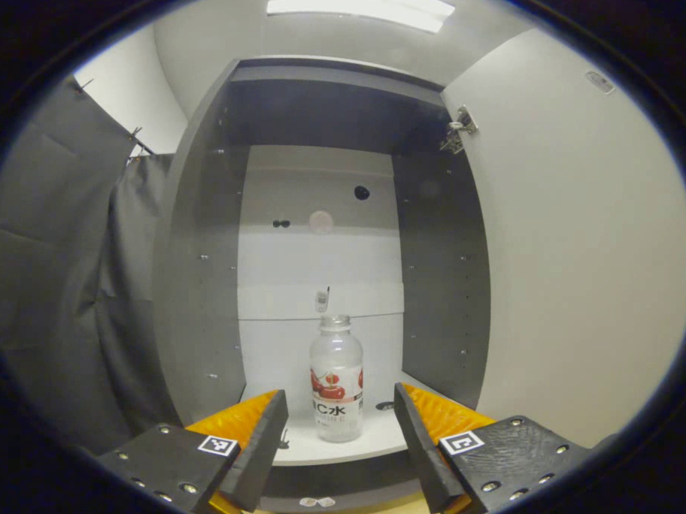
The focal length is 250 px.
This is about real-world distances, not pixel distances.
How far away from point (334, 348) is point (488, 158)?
345 millimetres

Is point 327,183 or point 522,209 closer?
point 522,209

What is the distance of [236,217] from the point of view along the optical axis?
0.445 m

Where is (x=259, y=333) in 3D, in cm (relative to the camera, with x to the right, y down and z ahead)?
(-17.1, 17.8, 45.2)

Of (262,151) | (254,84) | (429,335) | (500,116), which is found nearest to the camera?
(500,116)

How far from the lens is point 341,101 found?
356mm

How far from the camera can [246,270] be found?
46.8 cm

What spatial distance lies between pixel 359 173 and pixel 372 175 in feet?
0.109

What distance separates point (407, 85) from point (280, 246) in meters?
0.449

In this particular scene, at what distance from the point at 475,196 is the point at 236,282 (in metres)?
0.465

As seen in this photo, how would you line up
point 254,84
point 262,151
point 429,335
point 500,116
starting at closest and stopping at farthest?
point 500,116 → point 254,84 → point 429,335 → point 262,151

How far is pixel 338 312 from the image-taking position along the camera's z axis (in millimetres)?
497

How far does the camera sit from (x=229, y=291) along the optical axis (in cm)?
39.1

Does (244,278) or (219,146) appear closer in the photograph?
(219,146)

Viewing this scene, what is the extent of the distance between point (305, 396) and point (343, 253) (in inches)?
13.79

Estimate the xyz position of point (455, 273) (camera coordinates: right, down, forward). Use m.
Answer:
(0.182, 0.029, 0.362)

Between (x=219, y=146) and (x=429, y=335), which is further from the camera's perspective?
(x=429, y=335)

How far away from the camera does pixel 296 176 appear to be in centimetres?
52.9

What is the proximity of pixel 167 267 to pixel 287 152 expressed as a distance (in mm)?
473

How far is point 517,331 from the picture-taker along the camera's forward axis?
22.4cm

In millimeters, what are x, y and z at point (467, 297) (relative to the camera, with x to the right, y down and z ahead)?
(190, 70, 329)

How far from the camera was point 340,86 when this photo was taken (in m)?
0.307

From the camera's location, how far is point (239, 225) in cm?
47.6
